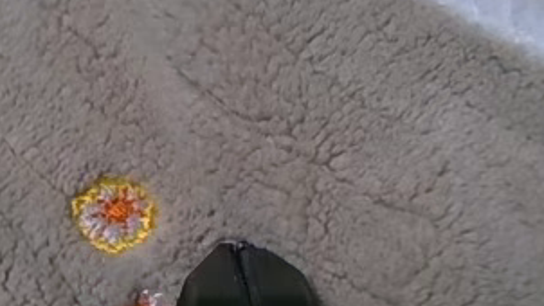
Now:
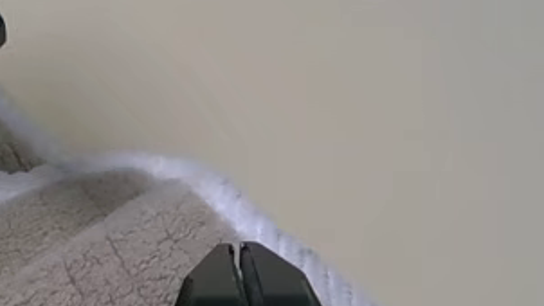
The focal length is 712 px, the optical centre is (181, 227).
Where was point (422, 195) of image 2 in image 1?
out of view
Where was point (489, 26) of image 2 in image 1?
out of view
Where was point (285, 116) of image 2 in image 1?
out of view
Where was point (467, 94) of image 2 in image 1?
out of view
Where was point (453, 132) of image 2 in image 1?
out of view
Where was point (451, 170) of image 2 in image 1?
out of view
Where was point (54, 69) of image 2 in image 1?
out of view
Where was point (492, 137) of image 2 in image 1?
out of view
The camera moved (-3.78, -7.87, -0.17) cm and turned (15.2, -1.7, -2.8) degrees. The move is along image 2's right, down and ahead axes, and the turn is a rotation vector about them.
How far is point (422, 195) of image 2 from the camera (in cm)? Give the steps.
Same point in image 1: out of view, so can't triangulate
Depth ≈ 21.1 cm
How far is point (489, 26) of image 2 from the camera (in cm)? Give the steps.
Same point in image 1: out of view, so can't triangulate
Depth ≈ 23.6 cm
